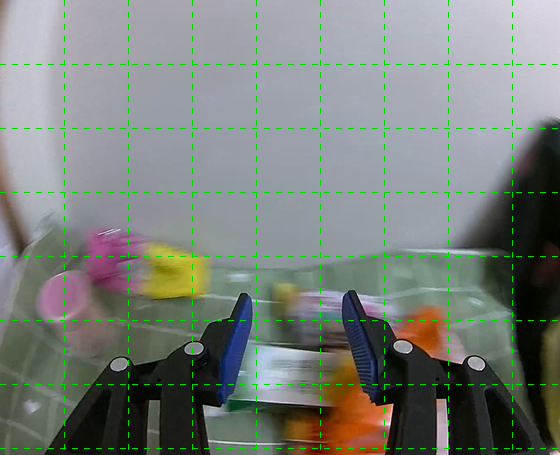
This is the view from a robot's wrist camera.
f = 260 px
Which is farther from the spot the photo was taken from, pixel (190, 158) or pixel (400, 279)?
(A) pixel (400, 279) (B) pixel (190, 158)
(A) pixel (400, 279)
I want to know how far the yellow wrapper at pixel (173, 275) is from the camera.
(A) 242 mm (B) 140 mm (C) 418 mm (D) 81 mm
(A) 242 mm
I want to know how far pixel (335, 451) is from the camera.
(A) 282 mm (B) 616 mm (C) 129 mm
(C) 129 mm
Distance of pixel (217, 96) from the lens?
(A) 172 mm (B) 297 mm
(A) 172 mm
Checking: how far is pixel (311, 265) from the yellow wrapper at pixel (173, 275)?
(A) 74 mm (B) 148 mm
(B) 148 mm
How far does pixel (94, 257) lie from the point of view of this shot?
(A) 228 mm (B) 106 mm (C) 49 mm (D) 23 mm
(A) 228 mm
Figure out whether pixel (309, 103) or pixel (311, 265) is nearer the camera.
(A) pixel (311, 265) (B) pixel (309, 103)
(B) pixel (309, 103)
